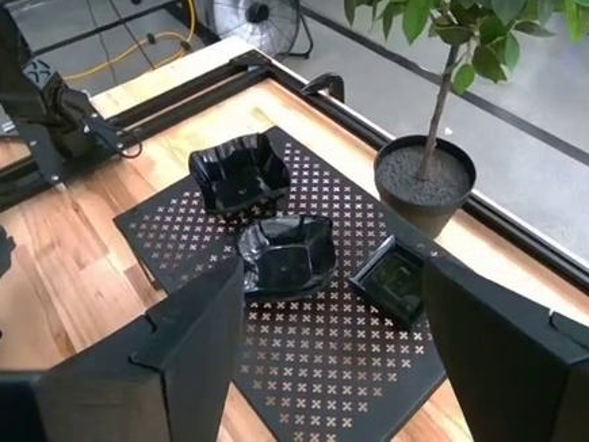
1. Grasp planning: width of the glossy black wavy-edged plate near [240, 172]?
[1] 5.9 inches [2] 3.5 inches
[2] 3.5 inches
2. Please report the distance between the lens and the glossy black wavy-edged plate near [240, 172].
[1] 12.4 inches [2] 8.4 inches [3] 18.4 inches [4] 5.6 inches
[3] 18.4 inches
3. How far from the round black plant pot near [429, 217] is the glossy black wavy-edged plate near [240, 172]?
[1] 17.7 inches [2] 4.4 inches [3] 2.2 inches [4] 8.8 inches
[4] 8.8 inches
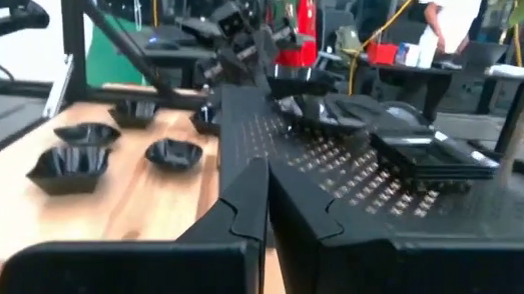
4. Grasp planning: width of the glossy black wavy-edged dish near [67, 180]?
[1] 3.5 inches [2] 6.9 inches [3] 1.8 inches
[1] 3.5 inches
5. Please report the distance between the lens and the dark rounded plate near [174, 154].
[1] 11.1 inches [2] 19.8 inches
[2] 19.8 inches
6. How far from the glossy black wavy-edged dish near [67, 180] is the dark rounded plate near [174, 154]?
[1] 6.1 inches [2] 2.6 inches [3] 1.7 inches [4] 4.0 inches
[1] 6.1 inches
